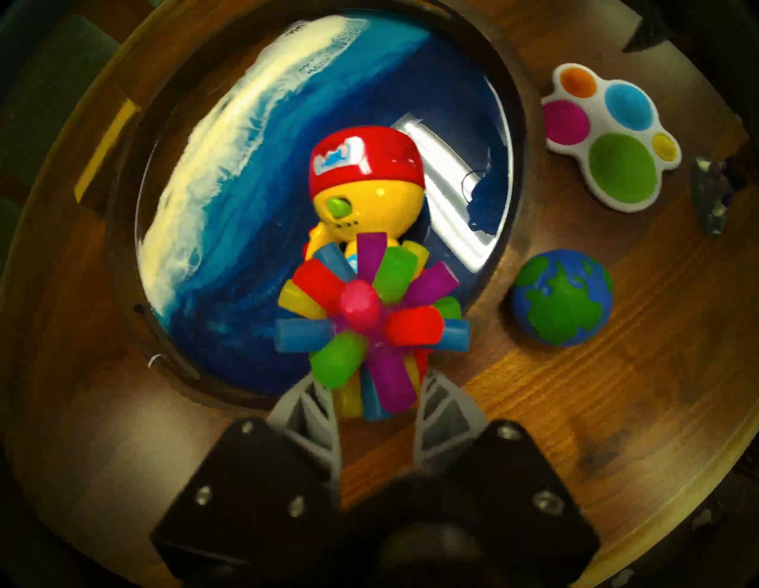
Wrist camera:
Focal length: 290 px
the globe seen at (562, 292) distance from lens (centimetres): 15.4
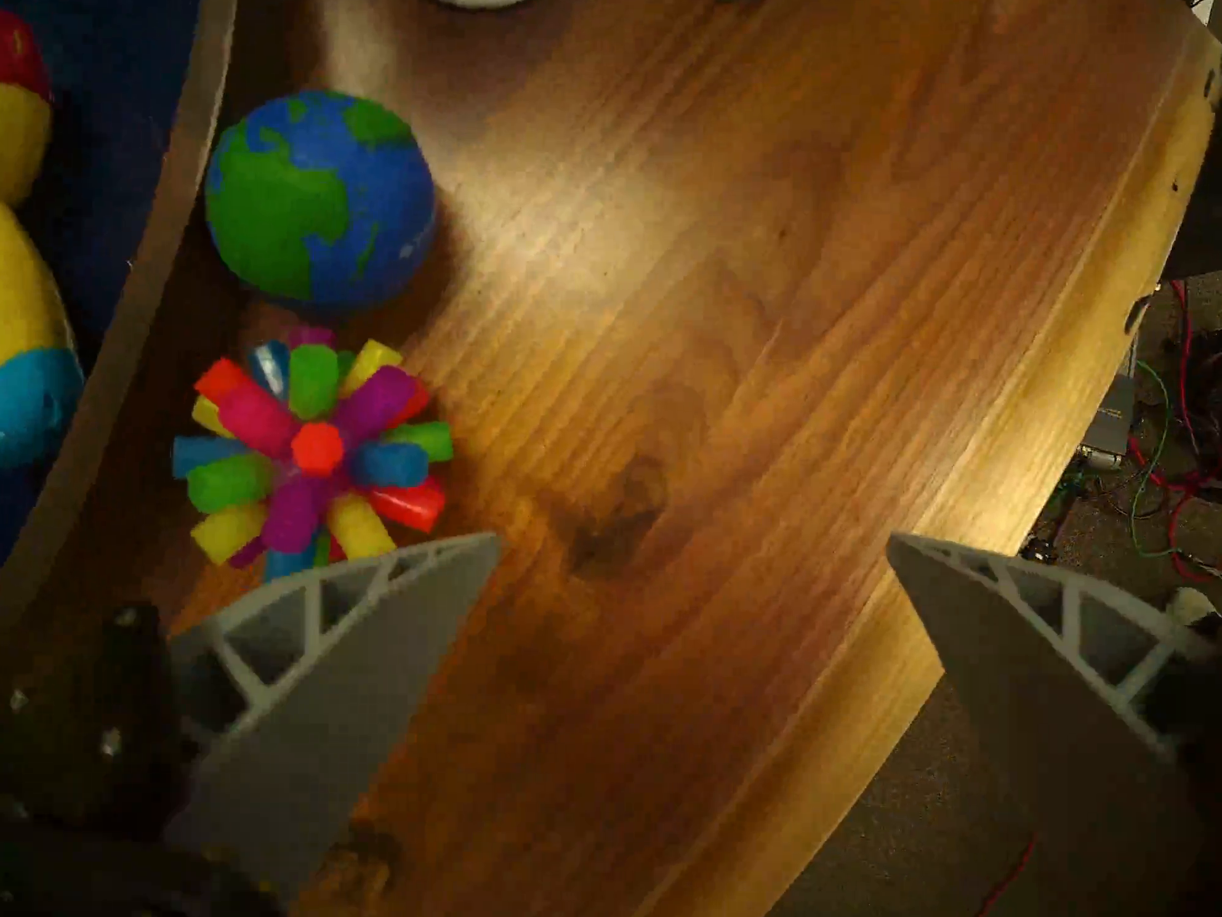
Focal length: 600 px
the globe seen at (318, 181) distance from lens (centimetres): 13.7
